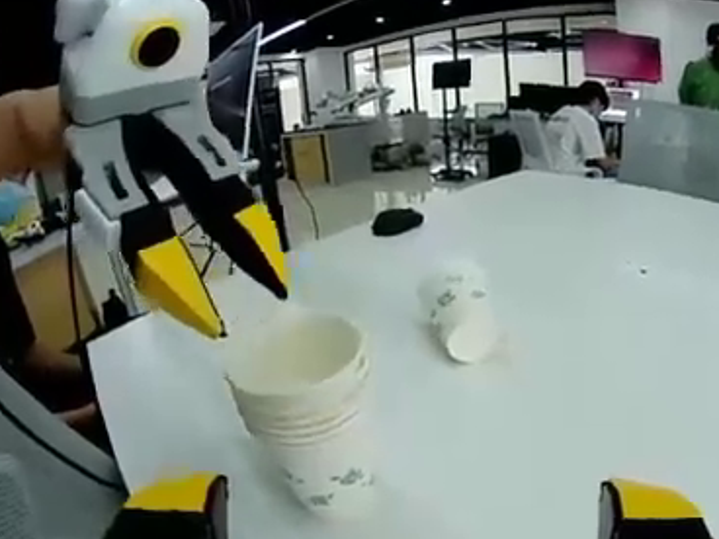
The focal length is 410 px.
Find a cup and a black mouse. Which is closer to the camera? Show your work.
Cup: at (454, 291), depth ≈ 38.0 cm
Black mouse: at (393, 221), depth ≈ 72.2 cm
Compare the depths: 38.0 < 72.2
Answer: cup
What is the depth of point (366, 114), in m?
5.273
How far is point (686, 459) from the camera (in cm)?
22.7
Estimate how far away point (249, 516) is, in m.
0.226
